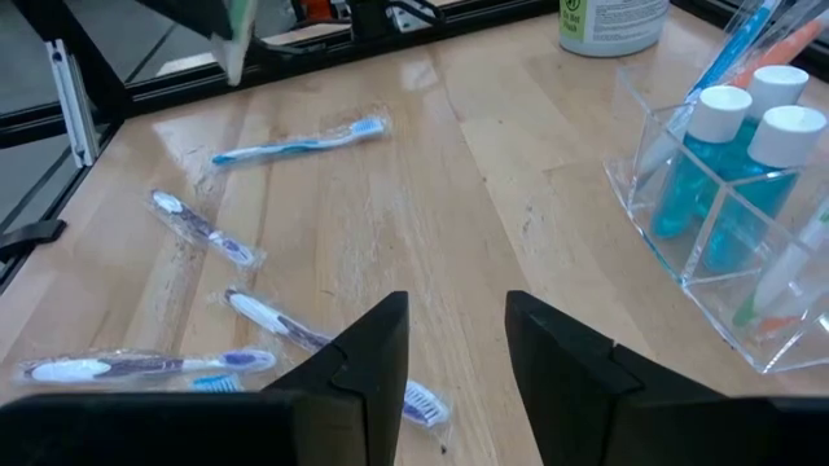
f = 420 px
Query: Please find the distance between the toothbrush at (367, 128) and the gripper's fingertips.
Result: About 0.333m straight-line.
